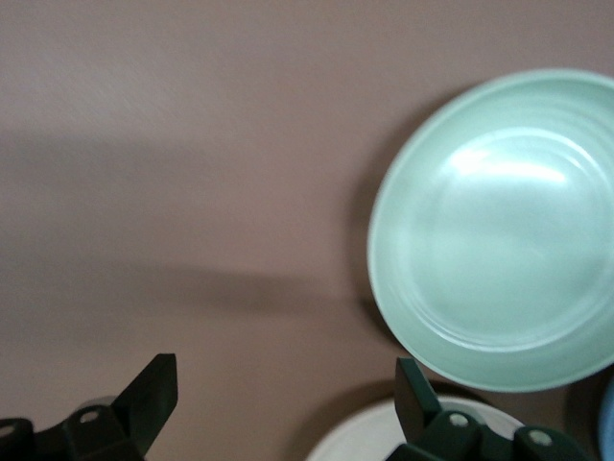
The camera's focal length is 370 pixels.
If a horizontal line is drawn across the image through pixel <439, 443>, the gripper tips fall above it.
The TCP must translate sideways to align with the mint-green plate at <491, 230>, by 0.13 m right.
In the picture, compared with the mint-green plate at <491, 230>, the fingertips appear lower.
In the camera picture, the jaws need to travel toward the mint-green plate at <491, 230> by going up.
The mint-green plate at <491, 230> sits 0.24 m from the camera.
